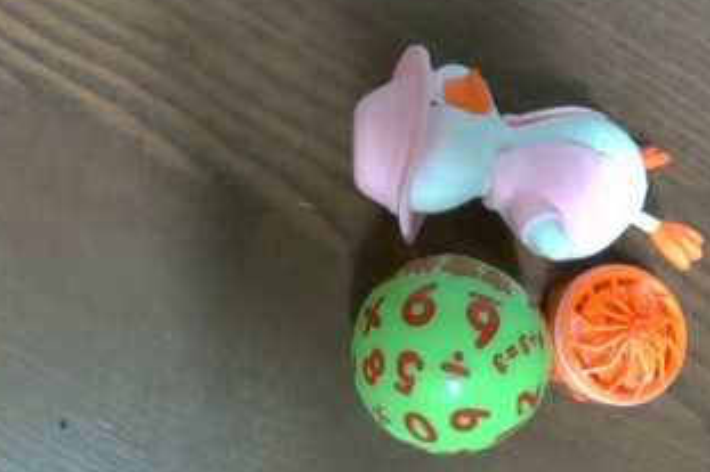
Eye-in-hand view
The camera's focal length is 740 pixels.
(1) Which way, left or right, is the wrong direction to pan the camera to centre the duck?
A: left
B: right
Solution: A: left
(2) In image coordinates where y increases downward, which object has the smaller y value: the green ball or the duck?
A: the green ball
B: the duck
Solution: B: the duck
